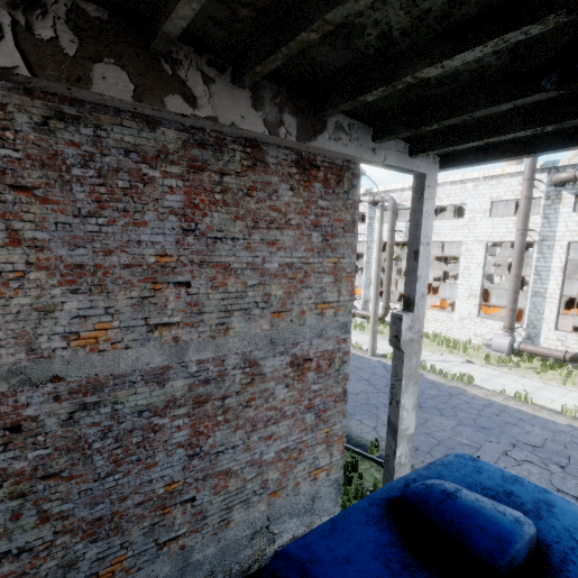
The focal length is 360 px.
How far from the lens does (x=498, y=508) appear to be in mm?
2882

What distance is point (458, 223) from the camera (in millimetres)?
25285

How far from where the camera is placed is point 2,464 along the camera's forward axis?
416 centimetres

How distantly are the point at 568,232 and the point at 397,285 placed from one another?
26.1 m

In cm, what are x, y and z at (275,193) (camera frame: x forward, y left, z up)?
(599, 22, 154)

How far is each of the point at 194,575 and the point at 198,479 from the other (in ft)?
5.77

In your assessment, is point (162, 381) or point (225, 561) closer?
point (162, 381)

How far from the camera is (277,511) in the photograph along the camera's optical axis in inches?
265

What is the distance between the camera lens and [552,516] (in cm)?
316

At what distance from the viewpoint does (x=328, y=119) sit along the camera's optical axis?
5.51m

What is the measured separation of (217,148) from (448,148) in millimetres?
3761

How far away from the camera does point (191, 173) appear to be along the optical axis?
516 cm

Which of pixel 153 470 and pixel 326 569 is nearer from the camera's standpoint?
pixel 326 569

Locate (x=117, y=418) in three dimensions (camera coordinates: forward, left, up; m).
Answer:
(4.86, 2.36, -1.78)

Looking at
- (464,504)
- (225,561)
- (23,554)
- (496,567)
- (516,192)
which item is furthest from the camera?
(516,192)

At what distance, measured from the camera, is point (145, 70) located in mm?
4001

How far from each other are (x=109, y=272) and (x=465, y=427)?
12.7 m

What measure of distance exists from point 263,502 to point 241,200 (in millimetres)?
5442

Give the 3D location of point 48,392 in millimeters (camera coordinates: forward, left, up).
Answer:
(4372, 2952, -1277)

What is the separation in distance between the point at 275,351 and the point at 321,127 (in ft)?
12.0

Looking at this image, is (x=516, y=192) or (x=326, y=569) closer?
(x=326, y=569)

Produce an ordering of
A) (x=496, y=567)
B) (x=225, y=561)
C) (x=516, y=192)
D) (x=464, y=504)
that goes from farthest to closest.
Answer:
(x=516, y=192) → (x=225, y=561) → (x=464, y=504) → (x=496, y=567)

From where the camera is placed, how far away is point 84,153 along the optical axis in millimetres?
4392
